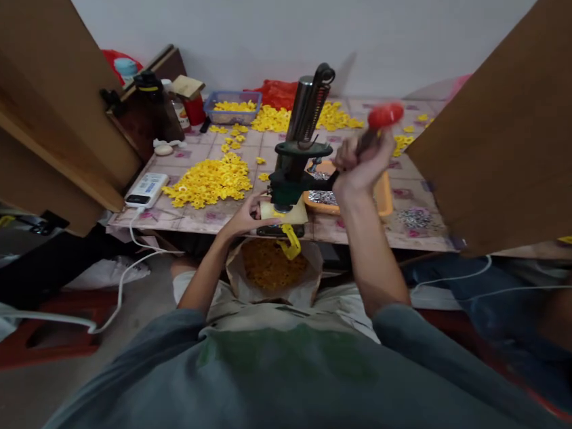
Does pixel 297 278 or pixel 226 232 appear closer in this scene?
pixel 226 232

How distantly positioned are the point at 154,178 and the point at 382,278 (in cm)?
62.4

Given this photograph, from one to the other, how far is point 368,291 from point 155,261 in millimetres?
1169

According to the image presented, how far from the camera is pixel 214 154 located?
0.698 metres

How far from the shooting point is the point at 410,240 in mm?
585

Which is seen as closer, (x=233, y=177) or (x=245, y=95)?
(x=233, y=177)

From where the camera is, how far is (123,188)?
0.555 meters

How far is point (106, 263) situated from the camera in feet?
2.801

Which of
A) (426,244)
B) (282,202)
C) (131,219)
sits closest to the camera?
(282,202)

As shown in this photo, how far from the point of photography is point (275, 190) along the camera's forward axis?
399 mm

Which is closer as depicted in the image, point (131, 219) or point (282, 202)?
point (282, 202)

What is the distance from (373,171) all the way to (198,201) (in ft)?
1.395

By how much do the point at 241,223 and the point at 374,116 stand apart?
326mm

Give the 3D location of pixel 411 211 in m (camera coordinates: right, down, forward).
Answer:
(0.330, -0.009, 0.638)

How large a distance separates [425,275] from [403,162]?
51.9cm

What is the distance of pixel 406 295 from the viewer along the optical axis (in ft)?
1.223

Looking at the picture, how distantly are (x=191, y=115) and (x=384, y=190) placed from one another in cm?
73.8

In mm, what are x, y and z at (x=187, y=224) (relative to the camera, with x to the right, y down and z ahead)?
(-255, 33, 514)

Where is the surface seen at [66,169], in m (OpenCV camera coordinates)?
(-0.430, -0.119, 0.353)

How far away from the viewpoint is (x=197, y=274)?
415mm

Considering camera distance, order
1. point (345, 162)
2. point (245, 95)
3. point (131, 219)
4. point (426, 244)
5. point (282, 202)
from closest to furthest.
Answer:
point (345, 162)
point (282, 202)
point (131, 219)
point (426, 244)
point (245, 95)

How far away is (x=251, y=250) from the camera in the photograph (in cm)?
98.6

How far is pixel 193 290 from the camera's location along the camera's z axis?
0.397m
